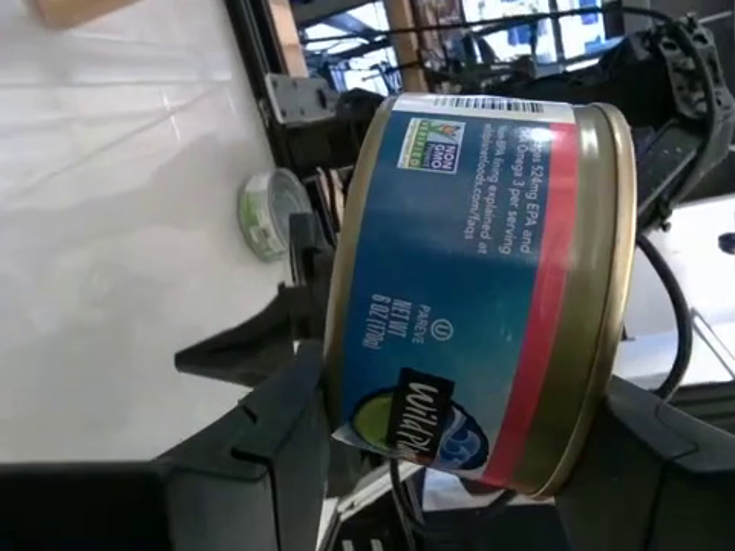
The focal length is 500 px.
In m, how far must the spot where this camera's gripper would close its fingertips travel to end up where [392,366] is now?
0.03

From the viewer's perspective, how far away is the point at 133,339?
12.39 inches

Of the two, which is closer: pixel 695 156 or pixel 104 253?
pixel 104 253

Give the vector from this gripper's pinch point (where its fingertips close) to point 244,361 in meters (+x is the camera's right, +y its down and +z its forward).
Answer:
(-0.088, 0.033, 0.195)

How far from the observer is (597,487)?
0.07 metres

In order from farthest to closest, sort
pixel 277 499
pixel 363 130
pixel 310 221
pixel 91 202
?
pixel 363 130 → pixel 310 221 → pixel 91 202 → pixel 277 499

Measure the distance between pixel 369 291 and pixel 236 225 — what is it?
392mm

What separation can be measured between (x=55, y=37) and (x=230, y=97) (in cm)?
19.5

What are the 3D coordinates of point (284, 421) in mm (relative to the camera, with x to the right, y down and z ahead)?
(-12, 20, 69)

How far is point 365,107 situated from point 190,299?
263mm

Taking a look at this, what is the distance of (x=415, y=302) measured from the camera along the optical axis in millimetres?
79

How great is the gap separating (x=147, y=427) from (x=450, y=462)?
0.915 feet

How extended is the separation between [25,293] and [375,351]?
244mm

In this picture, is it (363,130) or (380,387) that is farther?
(363,130)

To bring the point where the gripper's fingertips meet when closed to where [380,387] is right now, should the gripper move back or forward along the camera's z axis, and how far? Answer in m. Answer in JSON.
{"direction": "back", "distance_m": 0.026}

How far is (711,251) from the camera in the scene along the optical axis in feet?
12.02

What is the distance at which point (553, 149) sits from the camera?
8.1cm

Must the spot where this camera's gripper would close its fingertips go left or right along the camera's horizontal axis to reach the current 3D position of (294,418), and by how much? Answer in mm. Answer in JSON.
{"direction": "left", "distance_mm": 24}

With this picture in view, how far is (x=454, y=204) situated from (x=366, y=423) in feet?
0.13

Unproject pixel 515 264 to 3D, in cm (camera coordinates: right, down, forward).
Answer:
(2.3, -0.2, 7.6)

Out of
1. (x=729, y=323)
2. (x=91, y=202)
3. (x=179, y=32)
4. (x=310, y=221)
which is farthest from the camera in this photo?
(x=729, y=323)

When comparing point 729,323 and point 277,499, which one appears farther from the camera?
point 729,323

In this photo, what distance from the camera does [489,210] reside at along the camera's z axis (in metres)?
0.08

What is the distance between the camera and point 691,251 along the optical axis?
3704 mm

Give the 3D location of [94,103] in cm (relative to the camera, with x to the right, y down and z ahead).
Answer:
(-17.4, -11.0, 32.0)

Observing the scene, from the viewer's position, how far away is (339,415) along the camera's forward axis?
0.291 ft

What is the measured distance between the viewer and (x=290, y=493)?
68 mm
